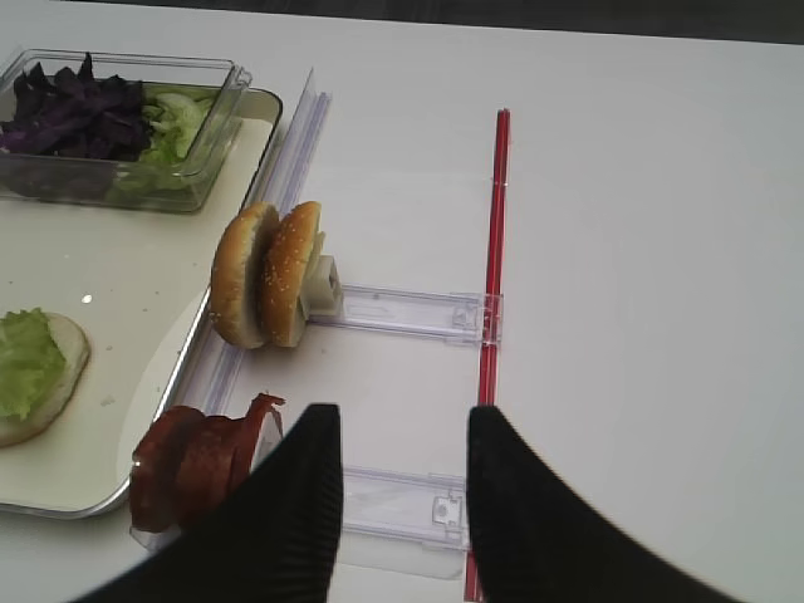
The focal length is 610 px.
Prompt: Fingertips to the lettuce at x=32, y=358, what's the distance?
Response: I estimate 32.4 centimetres.

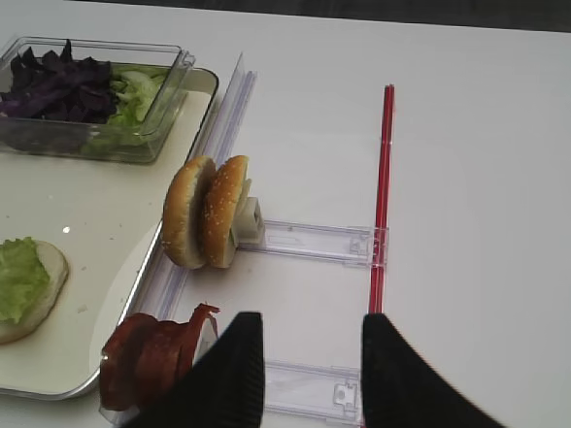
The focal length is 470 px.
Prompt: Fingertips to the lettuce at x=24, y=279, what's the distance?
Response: I estimate 32.6 centimetres.

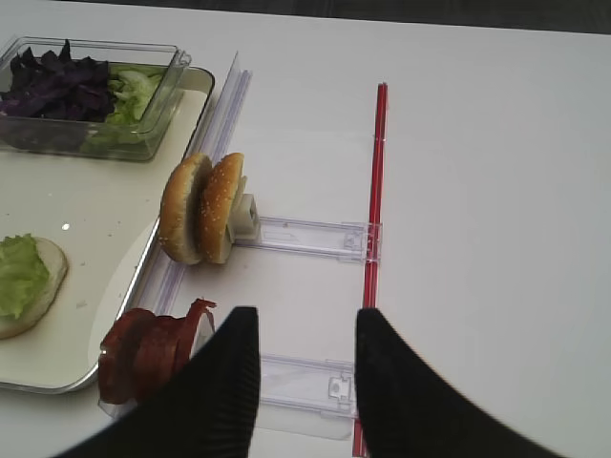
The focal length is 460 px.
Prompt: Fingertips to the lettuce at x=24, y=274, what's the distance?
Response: I estimate 32.7 centimetres.

